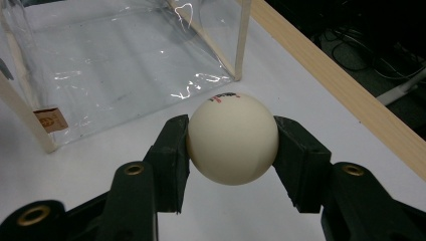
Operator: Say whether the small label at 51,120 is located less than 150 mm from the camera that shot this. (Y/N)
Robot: N
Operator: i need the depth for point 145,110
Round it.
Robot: 27 cm, roughly.
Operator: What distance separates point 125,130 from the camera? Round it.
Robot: Somewhere near 25 cm.
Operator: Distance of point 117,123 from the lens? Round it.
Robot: About 25 cm.
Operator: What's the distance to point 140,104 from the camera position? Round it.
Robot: 27 cm or so.
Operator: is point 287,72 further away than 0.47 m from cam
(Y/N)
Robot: N
